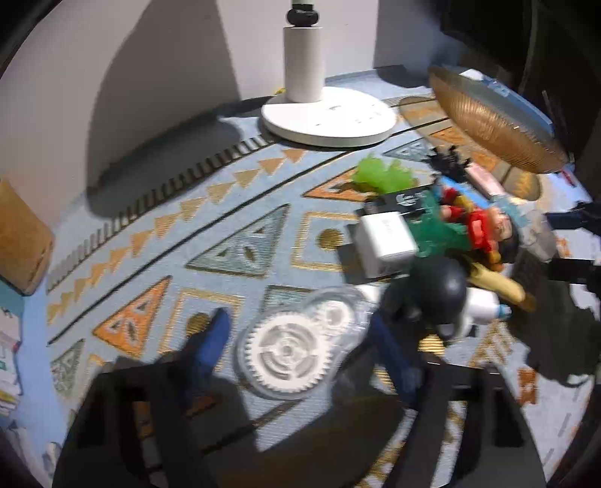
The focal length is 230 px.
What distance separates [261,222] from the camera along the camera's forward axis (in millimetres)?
160

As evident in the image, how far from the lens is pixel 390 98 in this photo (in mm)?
289

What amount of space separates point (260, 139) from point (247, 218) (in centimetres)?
11.0

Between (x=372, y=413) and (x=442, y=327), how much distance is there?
0.183ft

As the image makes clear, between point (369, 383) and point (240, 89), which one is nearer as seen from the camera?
point (369, 383)

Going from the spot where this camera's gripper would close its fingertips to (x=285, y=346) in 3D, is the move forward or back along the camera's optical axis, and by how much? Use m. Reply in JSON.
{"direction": "back", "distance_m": 0.028}

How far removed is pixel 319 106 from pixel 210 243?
0.199 meters

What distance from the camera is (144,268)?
0.143 metres

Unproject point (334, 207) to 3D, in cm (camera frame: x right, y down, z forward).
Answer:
(2.7, -3.2, 16.5)

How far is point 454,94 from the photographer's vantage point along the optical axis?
175 mm

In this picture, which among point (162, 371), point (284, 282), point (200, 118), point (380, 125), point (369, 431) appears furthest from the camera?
point (200, 118)

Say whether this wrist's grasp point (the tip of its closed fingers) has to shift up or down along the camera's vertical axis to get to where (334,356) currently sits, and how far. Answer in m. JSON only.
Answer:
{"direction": "down", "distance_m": 0.020}

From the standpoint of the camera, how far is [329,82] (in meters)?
0.300

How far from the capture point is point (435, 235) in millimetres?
118

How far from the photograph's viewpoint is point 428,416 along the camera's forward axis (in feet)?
0.148

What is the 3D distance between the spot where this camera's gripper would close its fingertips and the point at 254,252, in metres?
0.047

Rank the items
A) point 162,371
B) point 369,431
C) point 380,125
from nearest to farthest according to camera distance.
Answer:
point 162,371, point 369,431, point 380,125

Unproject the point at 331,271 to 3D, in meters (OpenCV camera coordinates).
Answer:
(0.021, 0.012, 0.138)

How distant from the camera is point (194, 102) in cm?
22.4

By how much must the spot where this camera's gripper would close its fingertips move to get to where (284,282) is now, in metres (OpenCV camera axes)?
(-0.007, -0.016, 0.005)

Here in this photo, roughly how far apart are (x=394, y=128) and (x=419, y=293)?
0.221 metres

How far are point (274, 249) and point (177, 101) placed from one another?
0.754 feet

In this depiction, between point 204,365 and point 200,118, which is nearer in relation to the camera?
point 204,365

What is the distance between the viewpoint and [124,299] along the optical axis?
0.427 feet

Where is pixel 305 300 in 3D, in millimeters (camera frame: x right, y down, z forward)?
(5, 28, 128)

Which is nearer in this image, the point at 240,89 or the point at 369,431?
the point at 369,431

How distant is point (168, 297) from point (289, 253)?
85 mm
